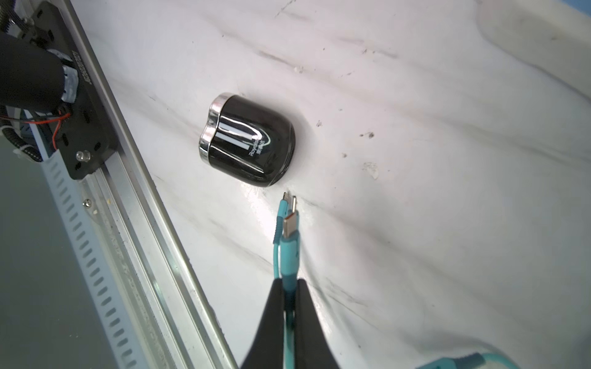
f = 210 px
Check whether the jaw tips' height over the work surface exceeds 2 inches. Yes
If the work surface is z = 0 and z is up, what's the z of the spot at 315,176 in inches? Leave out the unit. 0.0
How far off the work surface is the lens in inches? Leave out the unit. 6.3
